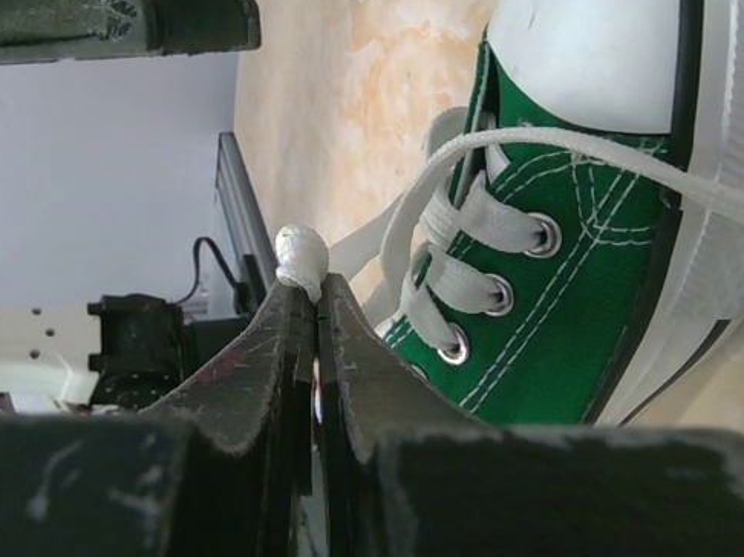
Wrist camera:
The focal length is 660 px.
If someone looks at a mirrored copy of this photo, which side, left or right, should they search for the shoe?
left

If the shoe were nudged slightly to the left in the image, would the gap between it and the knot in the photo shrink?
yes

